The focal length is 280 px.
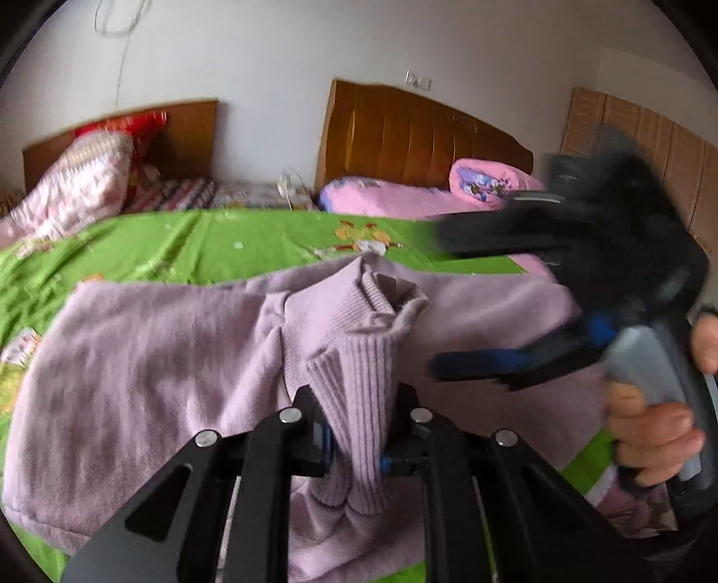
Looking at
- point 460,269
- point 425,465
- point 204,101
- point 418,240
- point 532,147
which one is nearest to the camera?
point 425,465

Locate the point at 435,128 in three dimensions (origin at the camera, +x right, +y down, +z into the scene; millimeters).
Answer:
(488, -1054, 1468)

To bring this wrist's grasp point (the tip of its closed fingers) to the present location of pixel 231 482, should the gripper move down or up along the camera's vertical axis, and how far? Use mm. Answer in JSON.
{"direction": "down", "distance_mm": 21}

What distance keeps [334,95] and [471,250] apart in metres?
1.571

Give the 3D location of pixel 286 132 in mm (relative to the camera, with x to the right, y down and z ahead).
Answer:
(-400, -921, 1322)

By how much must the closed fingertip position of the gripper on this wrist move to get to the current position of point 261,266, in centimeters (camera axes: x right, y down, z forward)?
(-11.7, -7.1, 19.1)

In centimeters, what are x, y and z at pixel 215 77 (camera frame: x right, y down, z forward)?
(-76.3, -116.8, 98.1)

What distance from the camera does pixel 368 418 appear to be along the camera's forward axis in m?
0.074

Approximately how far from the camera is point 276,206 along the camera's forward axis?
1140 millimetres

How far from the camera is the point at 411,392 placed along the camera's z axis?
0.312 ft

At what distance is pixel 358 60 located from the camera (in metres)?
1.174

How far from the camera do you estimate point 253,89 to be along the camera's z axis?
110.7 centimetres

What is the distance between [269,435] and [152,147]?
1.688m

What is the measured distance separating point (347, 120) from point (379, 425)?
157.7 cm

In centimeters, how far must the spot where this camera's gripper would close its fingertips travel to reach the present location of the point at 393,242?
36.4

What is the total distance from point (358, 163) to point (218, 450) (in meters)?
1.567

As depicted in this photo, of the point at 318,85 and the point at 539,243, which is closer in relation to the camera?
the point at 539,243

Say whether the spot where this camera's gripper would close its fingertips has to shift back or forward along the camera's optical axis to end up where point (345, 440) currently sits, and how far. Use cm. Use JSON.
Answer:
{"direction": "back", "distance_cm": 5.4}

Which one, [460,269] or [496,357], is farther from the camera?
[460,269]

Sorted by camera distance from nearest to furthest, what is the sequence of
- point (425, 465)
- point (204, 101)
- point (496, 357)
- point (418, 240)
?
point (425, 465)
point (496, 357)
point (418, 240)
point (204, 101)

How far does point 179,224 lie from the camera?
0.378 metres

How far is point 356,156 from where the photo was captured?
4.588ft

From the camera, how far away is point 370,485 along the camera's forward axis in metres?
0.073

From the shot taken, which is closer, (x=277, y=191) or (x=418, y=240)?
(x=418, y=240)

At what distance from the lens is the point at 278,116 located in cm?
125.1

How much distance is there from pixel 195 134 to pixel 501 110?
2.167 m

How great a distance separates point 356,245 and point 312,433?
36.8cm
